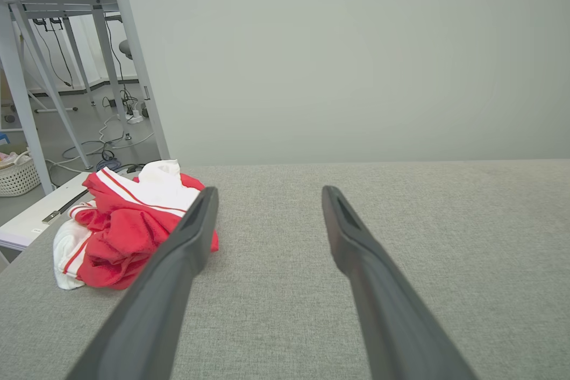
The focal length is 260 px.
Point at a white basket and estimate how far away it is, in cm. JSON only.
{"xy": [3, 175], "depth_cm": 101.6}
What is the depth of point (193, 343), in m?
0.217
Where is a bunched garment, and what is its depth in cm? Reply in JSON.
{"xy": [130, 229], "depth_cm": 24.8}
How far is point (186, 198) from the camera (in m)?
0.318
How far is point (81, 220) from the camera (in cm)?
32.9
